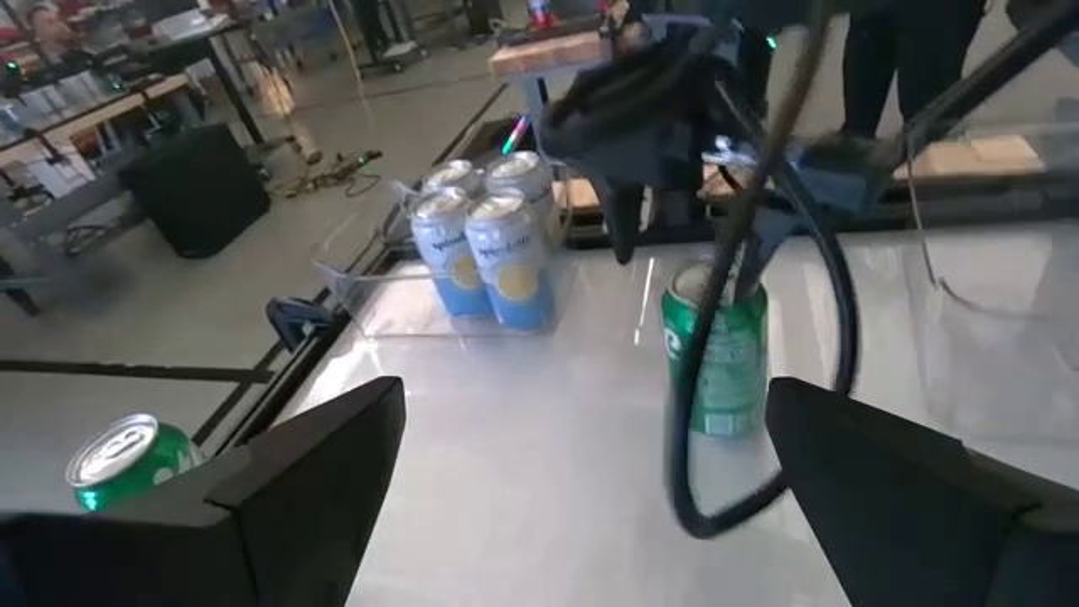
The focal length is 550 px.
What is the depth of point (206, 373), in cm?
234.3
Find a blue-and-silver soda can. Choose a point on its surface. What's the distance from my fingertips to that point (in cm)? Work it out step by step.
Where the fingertips would meet: pixel (594, 404), depth ≈ 11.0 cm
Blue-and-silver soda can: pixel (503, 230), depth ≈ 47.1 cm
Forward = object depth - fingertip depth = 47.1 - 11.0 = 36.1 cm
Right of the fingertips ≈ -4.5 cm
Down from the fingertips ≈ -8.6 cm
Distance = √(forward² + right² + down²) = √(36.1² + (-4.5)² + (-8.6)²) = 37.4 cm
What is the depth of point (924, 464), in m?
0.069
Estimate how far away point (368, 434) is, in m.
0.090
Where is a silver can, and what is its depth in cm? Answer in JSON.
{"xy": [456, 174], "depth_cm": 56.8}
